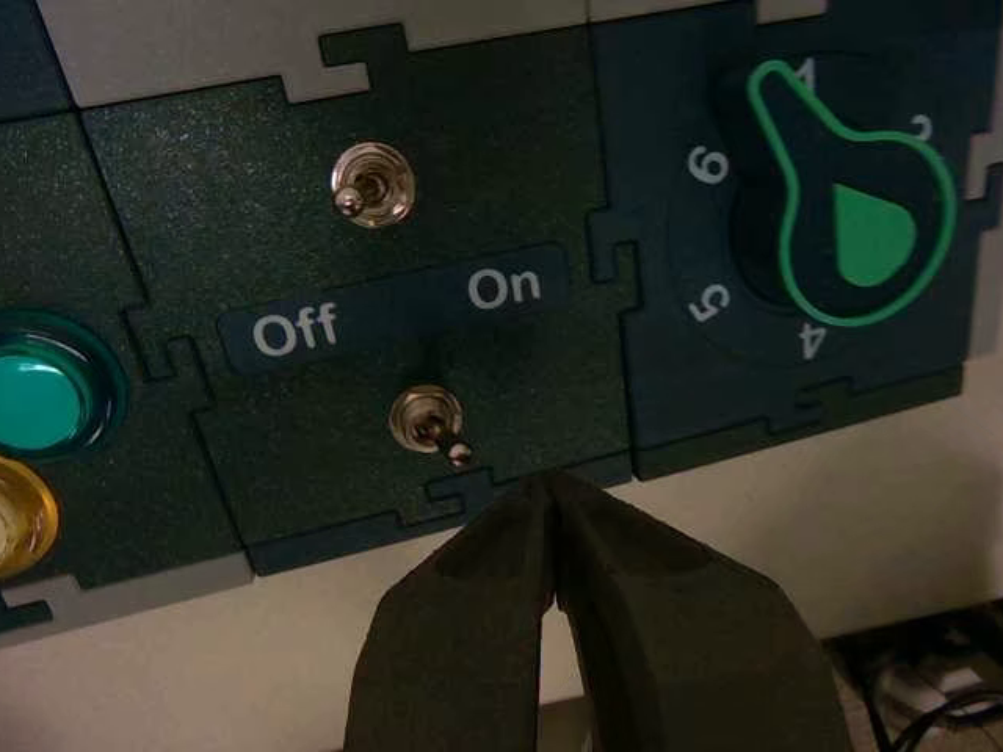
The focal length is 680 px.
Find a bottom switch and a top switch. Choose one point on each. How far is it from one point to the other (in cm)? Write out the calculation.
Bottom switch: pixel (431, 423), depth ≈ 15.7 cm
Top switch: pixel (370, 184), depth ≈ 13.9 cm
Gap across the image ≈ 5.1 cm
Depth gap = 15.7 − 13.9 = 1.8 cm
Straight-line distance = √(gap across the image² + depth gap²) = √(5.1² + 1.8²) = 5.4 cm
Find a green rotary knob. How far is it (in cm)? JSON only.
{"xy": [845, 196], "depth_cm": 14.0}
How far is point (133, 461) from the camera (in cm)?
15.0
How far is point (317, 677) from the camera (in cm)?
29.3
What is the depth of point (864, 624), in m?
0.35
